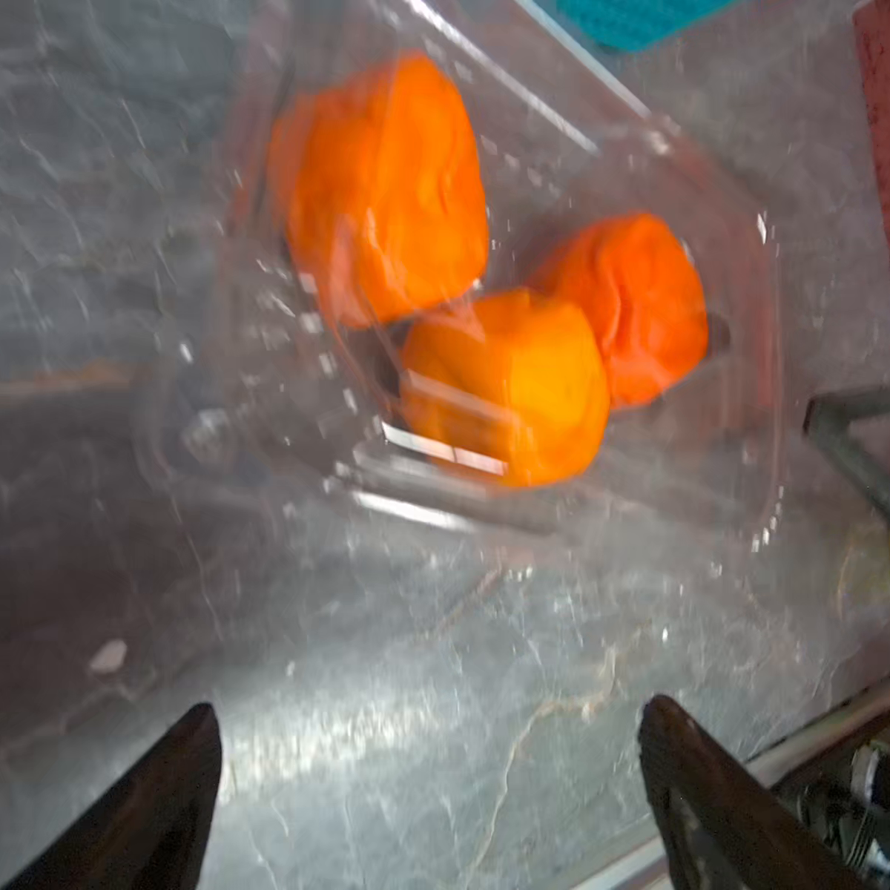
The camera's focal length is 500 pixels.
Is the frontmost orange at (504, 375) positioned less than 3 inches from the arm's fingertips?
Answer:
Nope
